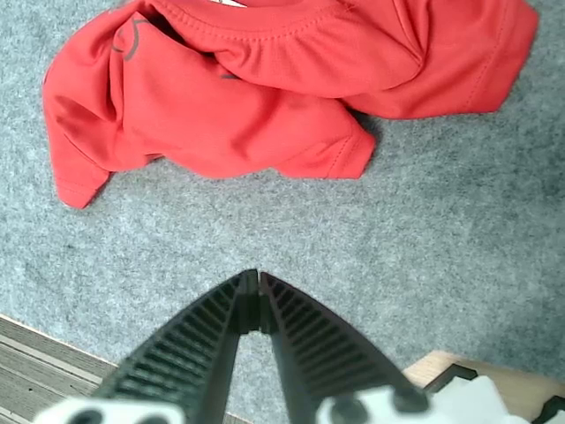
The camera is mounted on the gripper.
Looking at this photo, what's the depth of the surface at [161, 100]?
About 21.1 cm.

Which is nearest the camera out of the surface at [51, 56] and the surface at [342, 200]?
The surface at [342, 200].

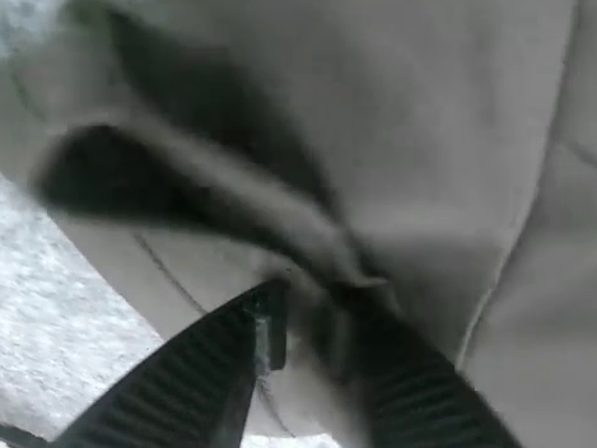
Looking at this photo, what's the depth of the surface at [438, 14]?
About 7.9 cm.

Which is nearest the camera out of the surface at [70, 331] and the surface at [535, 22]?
The surface at [535, 22].

